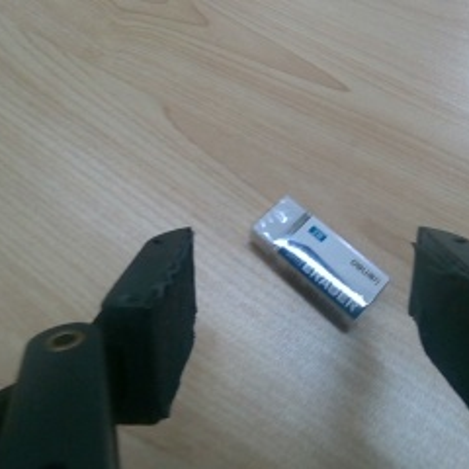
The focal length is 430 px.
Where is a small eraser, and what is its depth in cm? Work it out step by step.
Position in the image: (292, 235)
Endpoints: (265, 214), (372, 302)
Apparent span = √((372 − 265)² + (302 − 214)²) = 139 px
True span ≈ 4.3 cm
Depth = focal length × true span / apparent span = 430 × 4.3 / 139 = 13.3 cm
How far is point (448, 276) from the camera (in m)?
0.08
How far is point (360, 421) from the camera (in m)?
0.12
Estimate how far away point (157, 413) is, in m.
0.07
